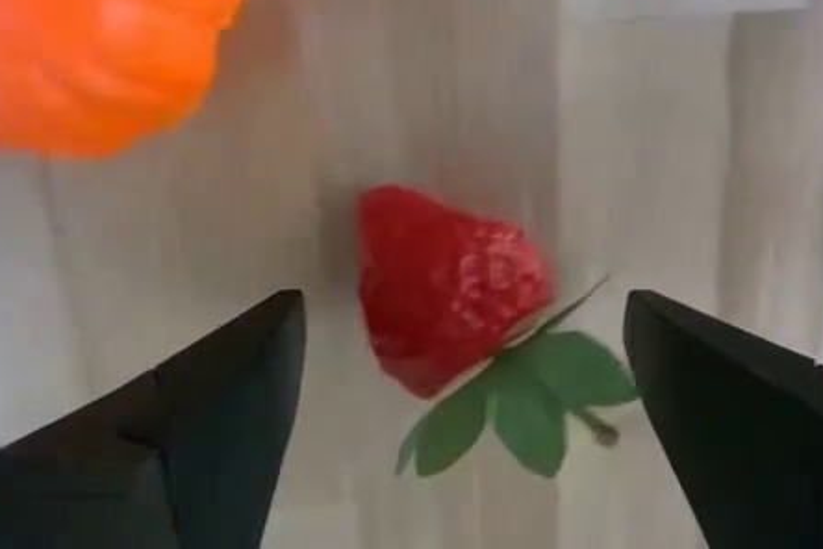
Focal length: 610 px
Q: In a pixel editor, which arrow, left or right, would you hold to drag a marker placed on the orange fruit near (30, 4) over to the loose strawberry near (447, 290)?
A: right
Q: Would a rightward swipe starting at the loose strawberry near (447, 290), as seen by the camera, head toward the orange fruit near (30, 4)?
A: no
